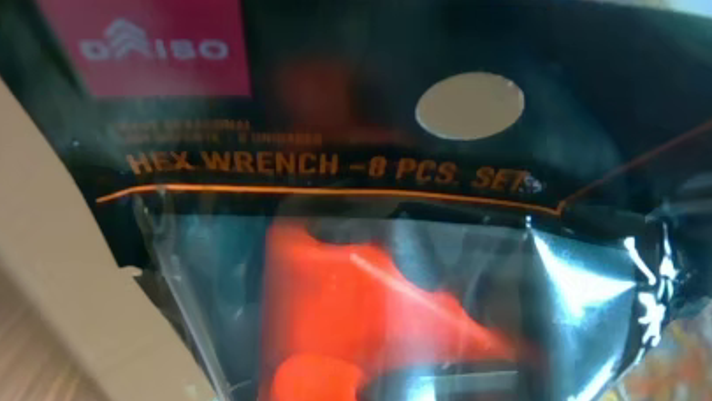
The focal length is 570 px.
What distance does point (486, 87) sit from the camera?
67 millimetres

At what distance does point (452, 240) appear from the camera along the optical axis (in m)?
0.077

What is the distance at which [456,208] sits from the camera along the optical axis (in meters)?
0.078

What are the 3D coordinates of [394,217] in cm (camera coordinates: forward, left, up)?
(7.8, -0.5, -0.2)

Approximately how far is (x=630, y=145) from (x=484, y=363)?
33mm

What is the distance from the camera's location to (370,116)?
0.230ft

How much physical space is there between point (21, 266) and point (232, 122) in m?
0.905

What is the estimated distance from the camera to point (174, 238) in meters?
0.079

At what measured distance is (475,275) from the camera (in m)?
0.076

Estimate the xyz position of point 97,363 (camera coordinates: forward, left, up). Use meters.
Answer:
(0.880, 0.400, -0.253)

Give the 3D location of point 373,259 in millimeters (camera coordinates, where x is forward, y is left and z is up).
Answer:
(76, -2, -8)

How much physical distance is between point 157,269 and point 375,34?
44mm

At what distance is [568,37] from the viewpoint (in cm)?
6.3

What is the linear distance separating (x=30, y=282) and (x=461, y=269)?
916 millimetres

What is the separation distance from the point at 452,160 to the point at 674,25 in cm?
2.9

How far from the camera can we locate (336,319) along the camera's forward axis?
72 mm

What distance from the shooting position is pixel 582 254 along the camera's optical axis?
8.0 centimetres
